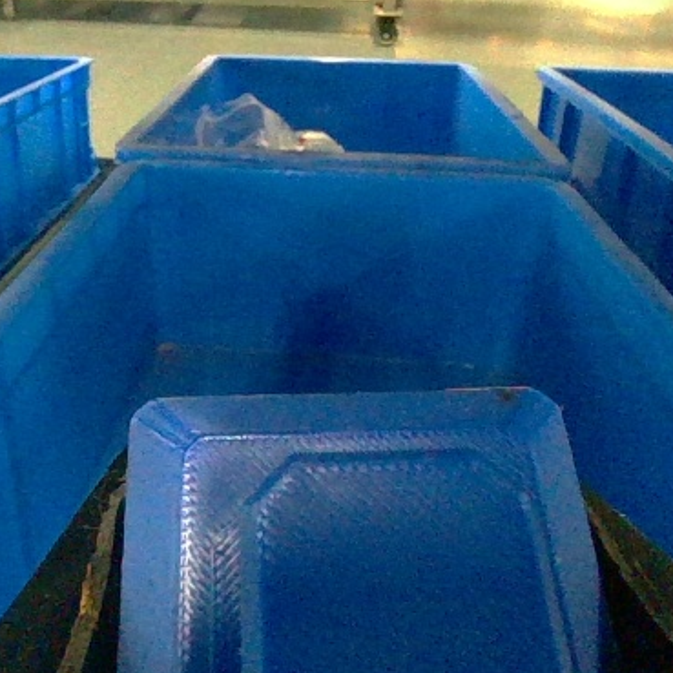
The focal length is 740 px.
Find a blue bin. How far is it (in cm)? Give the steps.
Position in the image: (316, 535)
Endpoints: (124, 555), (593, 555)
Span in pixels = 593 - 124 = 469 px
Real span: about 4.4 cm
Depth = focal length * real span / span in pixels = 740 * 4.4 / 469 = 6.9 cm
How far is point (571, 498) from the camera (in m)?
0.071
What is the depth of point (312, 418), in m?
0.071
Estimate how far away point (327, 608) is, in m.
0.063
